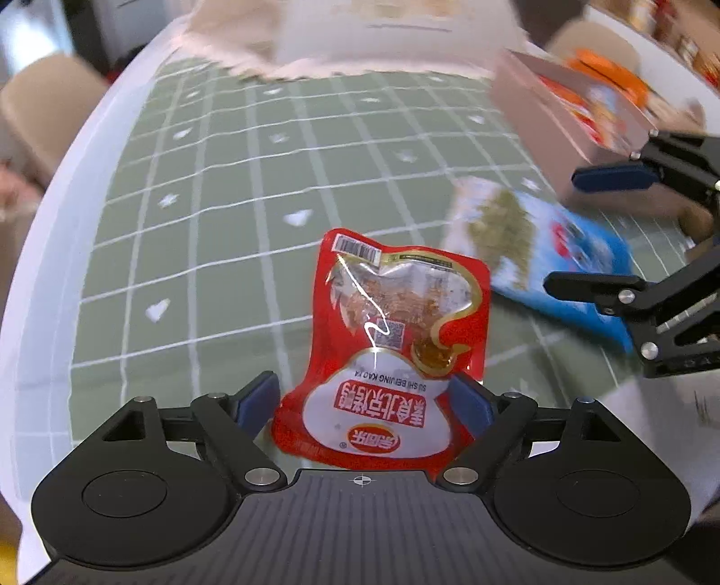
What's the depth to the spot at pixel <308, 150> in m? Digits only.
0.253
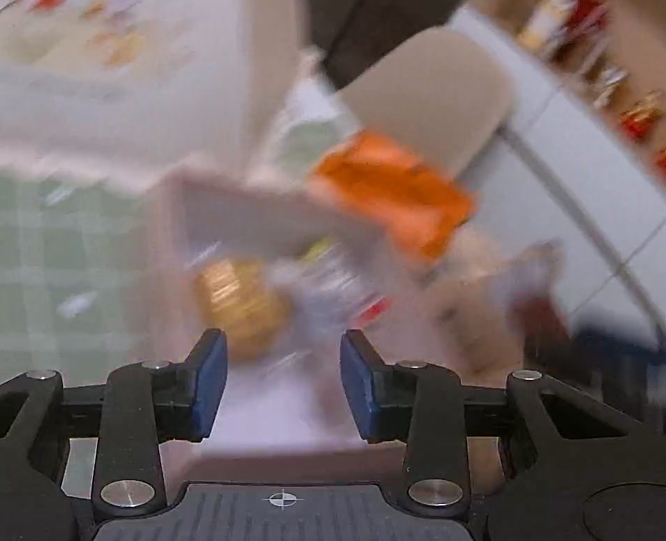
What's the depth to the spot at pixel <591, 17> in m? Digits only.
1.213
